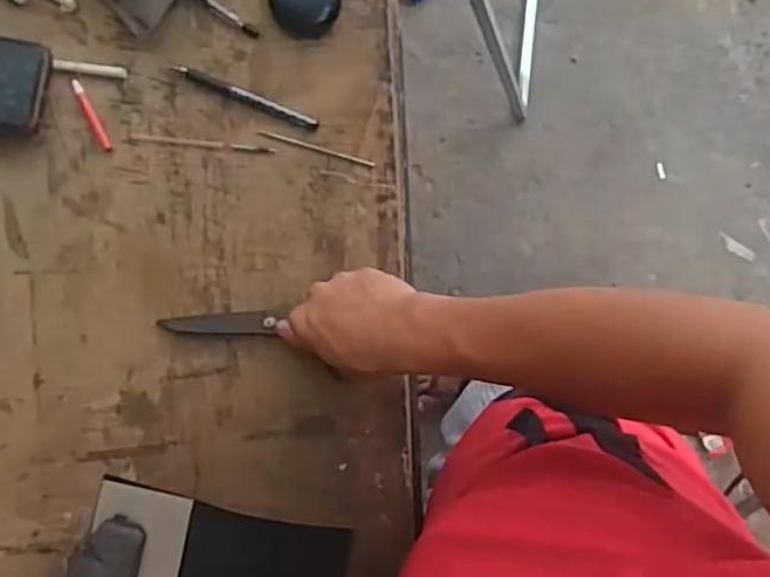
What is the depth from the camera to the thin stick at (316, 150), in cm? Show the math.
Edge pixels: (258, 132), (375, 166)
Actual size across the line of sight ≈ 10.7 cm
Size in pixels = √((375 - 258)² + (166 - 132)²) = 122 px
Focal length ≈ 700 px
Depth = focal length · actual size / size in pixels = 700 · 10.7 / 122 = 61.4 cm
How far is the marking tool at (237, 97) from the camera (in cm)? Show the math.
Edge pixels: (170, 66), (318, 127)
Actual size across the line of sight ≈ 13.9 cm
Size in pixels = √((318 - 170)² + (127 - 66)²) = 160 px
Depth = focal length · actual size / size in pixels = 700 · 13.9 / 160 = 60.8 cm
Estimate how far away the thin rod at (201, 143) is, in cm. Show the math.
Edge pixels: (128, 136), (275, 151)
Actual size across the line of sight ≈ 13.0 cm
Size in pixels = √((275 - 128)² + (151 - 136)²) = 148 px
Depth = focal length · actual size / size in pixels = 700 · 13.0 / 148 = 61.5 cm
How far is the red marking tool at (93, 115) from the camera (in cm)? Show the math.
Edge pixels: (72, 79), (110, 151)
Actual size across the line of sight ≈ 7.2 cm
Size in pixels = √((110 - 72)² + (151 - 79)²) = 81 px
Depth = focal length · actual size / size in pixels = 700 · 7.2 / 81 = 62.2 cm
